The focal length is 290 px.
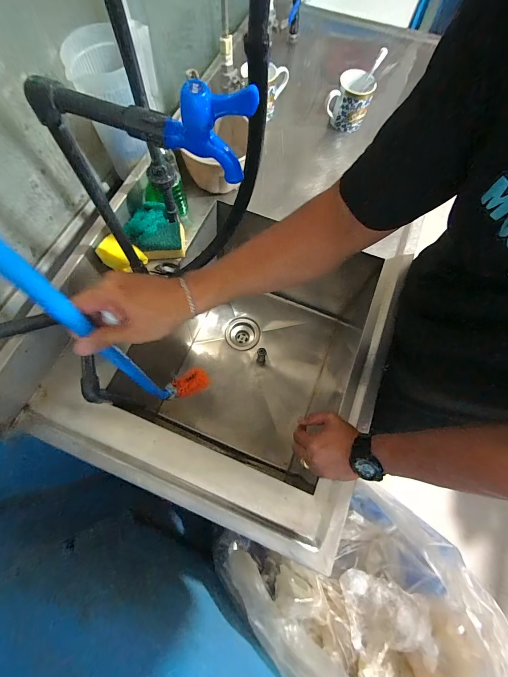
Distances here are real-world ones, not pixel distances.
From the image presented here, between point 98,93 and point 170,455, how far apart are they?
32.36 inches

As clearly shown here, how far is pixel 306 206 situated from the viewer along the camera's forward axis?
1.264ft

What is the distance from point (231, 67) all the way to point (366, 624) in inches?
44.14

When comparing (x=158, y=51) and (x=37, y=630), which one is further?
(x=158, y=51)

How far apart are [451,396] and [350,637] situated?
46.5 cm

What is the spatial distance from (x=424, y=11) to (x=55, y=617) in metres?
2.219

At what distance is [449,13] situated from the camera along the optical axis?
124.6cm

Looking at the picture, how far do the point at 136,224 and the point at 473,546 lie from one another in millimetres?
1739

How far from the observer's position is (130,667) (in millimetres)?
375

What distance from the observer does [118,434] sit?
2.575 ft

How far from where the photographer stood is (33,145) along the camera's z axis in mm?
517

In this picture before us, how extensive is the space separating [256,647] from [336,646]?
0.142m

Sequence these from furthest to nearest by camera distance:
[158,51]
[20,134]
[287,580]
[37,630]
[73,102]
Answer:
1. [158,51]
2. [287,580]
3. [20,134]
4. [37,630]
5. [73,102]

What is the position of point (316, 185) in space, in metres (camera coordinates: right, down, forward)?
(0.155, -0.380, 0.721)

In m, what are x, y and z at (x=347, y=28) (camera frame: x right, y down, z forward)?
(0.324, -1.076, 1.012)

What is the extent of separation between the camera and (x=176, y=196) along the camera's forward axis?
655 mm

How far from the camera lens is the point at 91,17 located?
1.672 ft

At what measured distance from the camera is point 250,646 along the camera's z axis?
20.50 inches

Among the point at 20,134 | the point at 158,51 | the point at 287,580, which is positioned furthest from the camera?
the point at 158,51

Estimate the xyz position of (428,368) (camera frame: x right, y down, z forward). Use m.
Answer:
(0.323, 0.055, 0.538)

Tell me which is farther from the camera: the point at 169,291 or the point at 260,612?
the point at 260,612

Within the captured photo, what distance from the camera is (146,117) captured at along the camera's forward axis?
10.94 inches

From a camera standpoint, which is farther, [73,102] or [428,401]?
[428,401]
